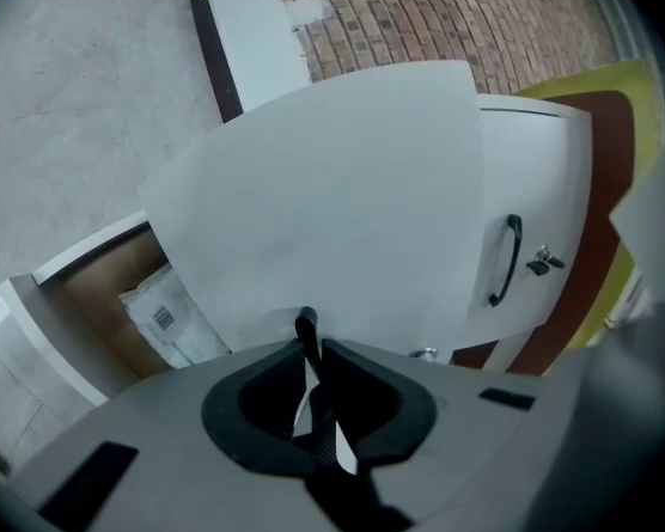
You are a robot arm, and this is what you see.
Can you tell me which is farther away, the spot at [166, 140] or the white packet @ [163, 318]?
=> That's the spot at [166, 140].
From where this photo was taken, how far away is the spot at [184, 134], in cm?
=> Maybe 33.0 cm.
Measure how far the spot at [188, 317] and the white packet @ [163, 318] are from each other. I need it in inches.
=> Estimated: 1.5 in.
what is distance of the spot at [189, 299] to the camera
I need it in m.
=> 0.220 m from the camera.
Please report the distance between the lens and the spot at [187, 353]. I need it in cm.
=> About 20.5 cm from the camera.
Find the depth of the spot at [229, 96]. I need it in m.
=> Looks like 0.428 m.
